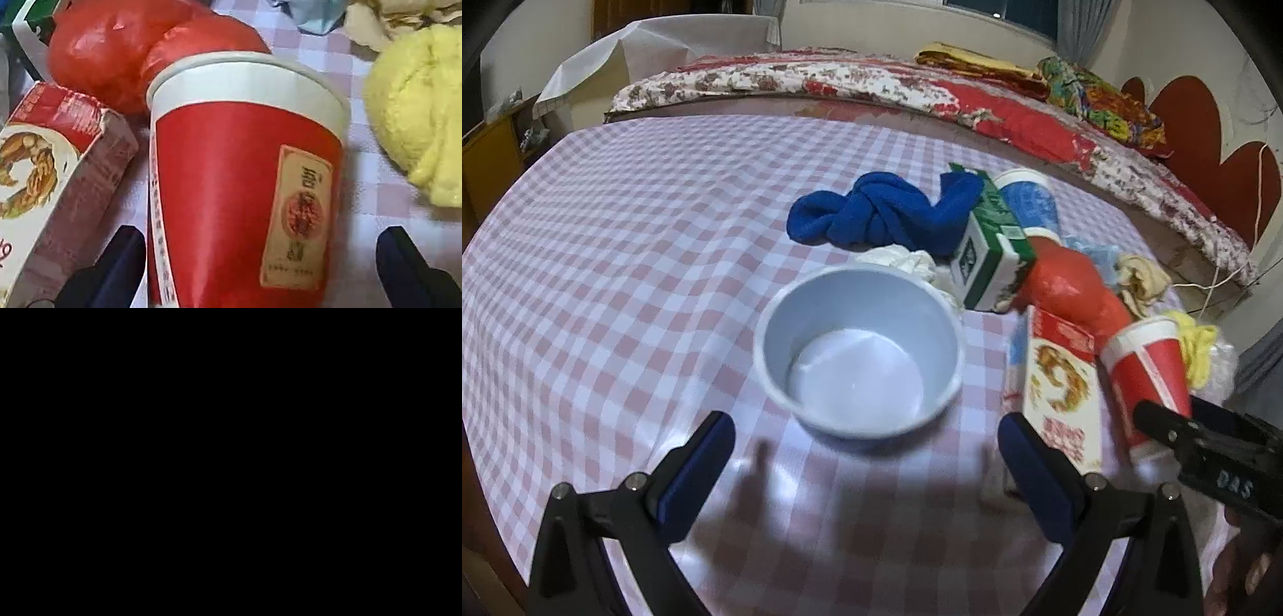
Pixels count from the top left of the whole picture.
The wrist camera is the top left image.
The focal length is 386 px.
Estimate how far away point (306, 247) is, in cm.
10.2
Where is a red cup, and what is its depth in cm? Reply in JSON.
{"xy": [246, 192], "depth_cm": 9.7}
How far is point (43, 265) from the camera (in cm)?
12.5
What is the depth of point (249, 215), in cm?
9.6
